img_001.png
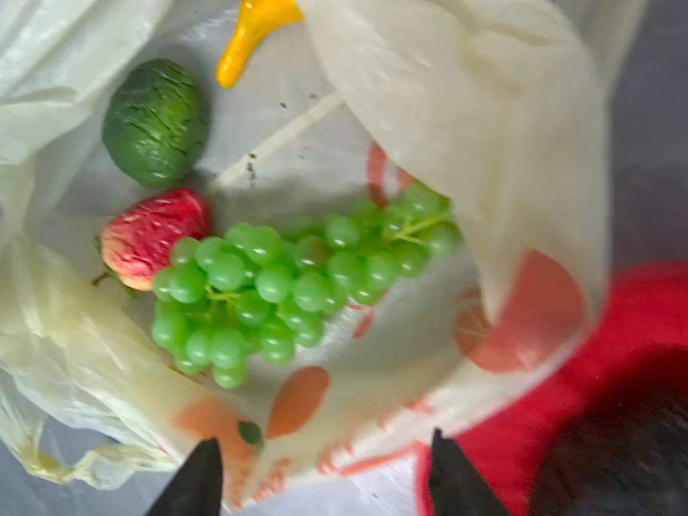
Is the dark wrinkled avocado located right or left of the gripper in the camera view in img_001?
Left
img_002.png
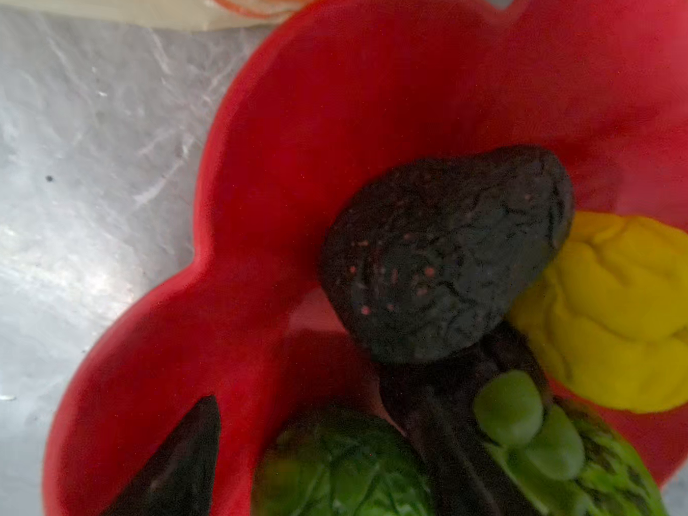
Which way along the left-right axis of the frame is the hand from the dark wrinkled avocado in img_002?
Left
